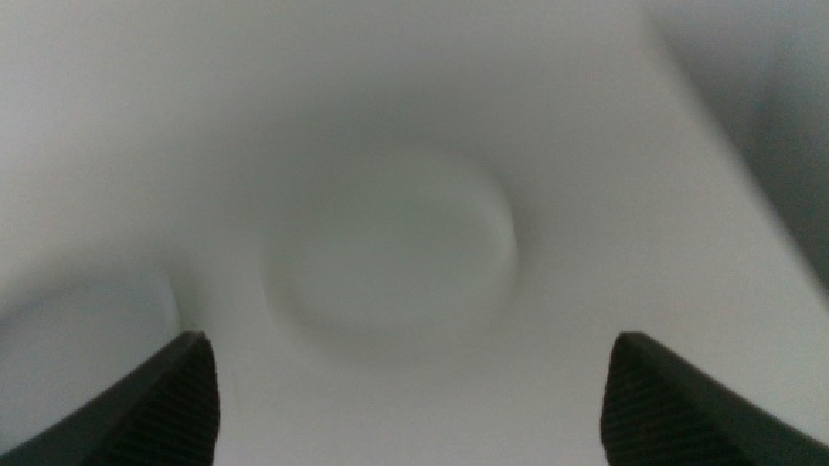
Along the gripper's pointing direction, the white bowl at column 390, row 245 lies ahead of the fingertips by 0.356 m.
